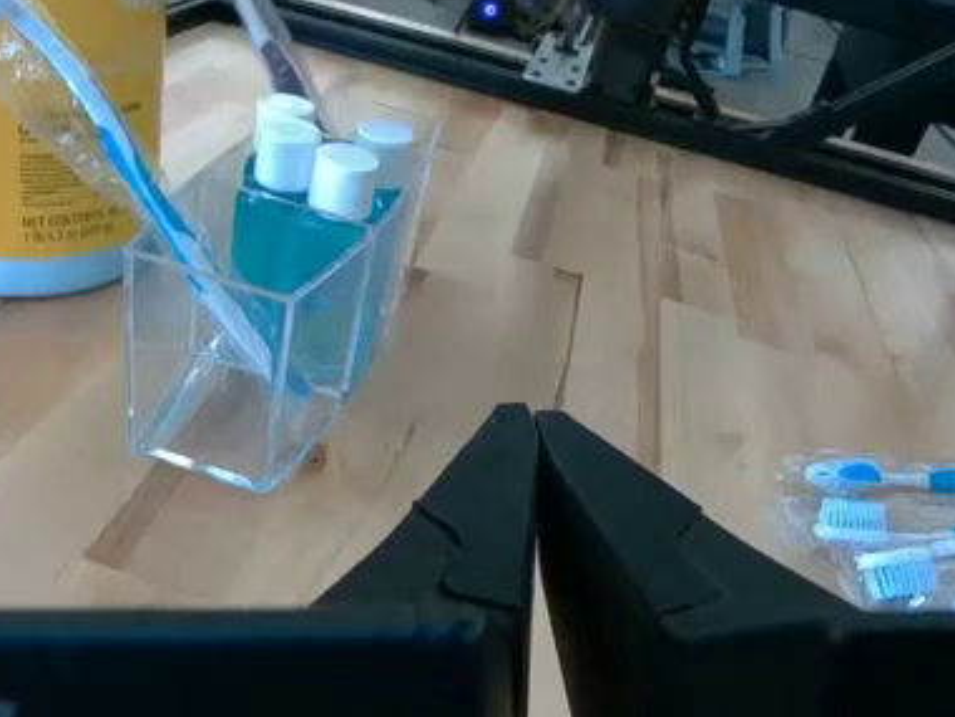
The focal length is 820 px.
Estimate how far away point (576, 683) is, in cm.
8.3
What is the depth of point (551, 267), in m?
0.456
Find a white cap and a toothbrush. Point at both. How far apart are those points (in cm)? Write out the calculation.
White cap: at (343, 164), depth: about 28.1 cm
Toothbrush: at (845, 476), depth: about 34.1 cm
Offset across the image: about 23.6 cm
Depth offset = 34.1 - 28.1 = 6.0 cm
Distance = sqrt(offset across the image^2 + depth offset^2) = sqrt(23.6^2 + 6.0^2) = 24.4 cm
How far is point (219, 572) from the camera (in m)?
0.242
